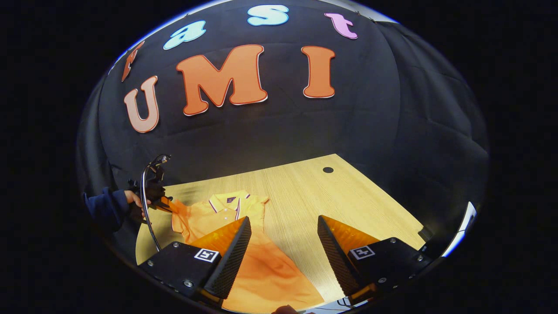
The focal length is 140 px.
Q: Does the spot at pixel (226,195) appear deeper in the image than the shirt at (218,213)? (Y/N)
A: Y.
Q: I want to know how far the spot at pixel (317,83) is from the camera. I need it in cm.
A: Approx. 49.4 centimetres.
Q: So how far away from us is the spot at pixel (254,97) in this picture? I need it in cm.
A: Approx. 48.3 centimetres.
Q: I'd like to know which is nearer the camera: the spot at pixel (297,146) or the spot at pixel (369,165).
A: The spot at pixel (297,146).
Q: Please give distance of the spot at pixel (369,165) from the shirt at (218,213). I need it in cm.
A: Approx. 97.1 centimetres.
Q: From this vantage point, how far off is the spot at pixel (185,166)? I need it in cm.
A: Approx. 59.1 centimetres.
